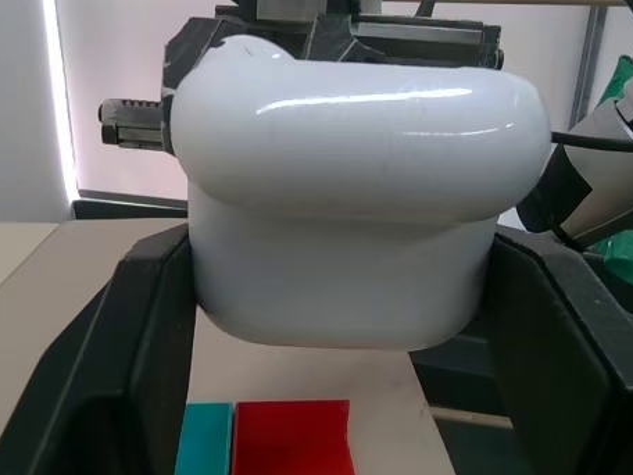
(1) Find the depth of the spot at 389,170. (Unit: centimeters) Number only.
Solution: 7.1
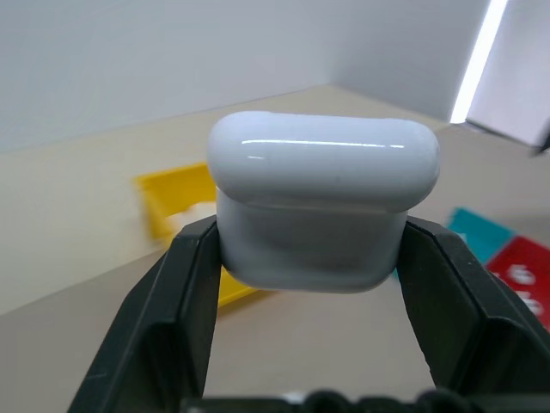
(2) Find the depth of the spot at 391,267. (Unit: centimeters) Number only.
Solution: 8.9
